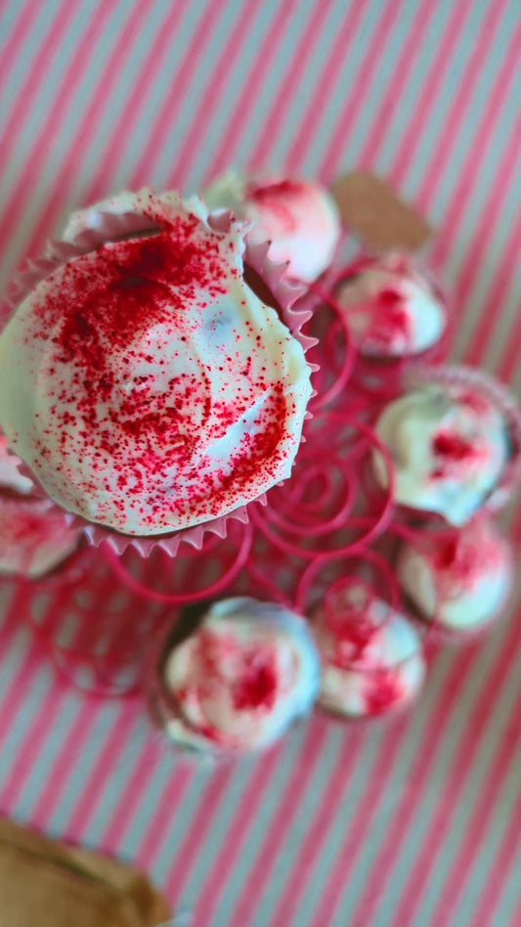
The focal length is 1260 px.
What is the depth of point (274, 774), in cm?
45.3
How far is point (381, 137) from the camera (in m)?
0.481
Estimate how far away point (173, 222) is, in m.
0.302
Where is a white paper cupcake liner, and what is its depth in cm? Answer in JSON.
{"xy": [130, 225], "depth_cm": 30.6}
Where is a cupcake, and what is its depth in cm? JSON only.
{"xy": [238, 678], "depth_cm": 38.4}
